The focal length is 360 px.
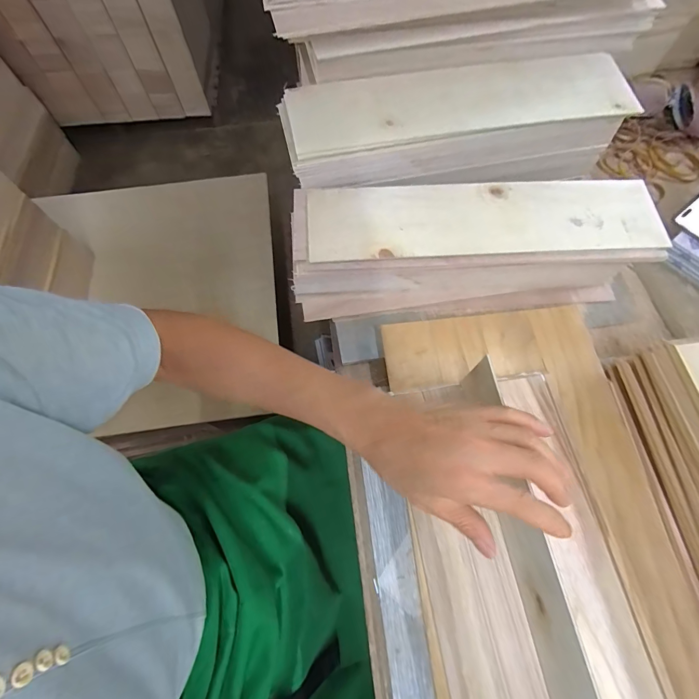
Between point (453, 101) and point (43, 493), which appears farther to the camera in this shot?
point (453, 101)

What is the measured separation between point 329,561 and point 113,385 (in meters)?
0.402

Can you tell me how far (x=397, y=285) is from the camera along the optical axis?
41.8 cm

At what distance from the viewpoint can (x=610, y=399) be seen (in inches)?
16.55

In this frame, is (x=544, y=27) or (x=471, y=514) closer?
(x=471, y=514)

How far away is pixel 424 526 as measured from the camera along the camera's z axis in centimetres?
36.0

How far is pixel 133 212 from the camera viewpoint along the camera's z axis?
2.812ft

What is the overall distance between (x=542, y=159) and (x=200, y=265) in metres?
0.731

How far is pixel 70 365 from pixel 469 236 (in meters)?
0.357

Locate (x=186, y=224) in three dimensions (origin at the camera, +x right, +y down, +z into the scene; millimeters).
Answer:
(-384, -295, 854)

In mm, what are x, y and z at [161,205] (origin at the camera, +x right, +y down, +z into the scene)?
(-442, -338, 855)

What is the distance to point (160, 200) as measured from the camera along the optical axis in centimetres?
85.8

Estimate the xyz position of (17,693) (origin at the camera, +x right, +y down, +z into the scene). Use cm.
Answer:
(-14.3, 14.8, 15.6)

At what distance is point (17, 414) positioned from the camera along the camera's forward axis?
222 mm

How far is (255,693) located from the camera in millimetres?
368

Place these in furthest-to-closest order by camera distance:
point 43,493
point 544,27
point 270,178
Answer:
point 270,178 > point 544,27 > point 43,493

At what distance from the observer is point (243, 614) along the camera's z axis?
1.221ft

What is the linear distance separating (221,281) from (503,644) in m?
0.819

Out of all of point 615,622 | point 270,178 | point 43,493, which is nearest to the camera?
point 43,493

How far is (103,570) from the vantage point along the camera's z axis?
231mm

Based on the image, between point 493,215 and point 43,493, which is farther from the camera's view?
point 493,215

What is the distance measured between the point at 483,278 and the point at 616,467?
248 mm

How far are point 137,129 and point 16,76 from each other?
15.09 inches
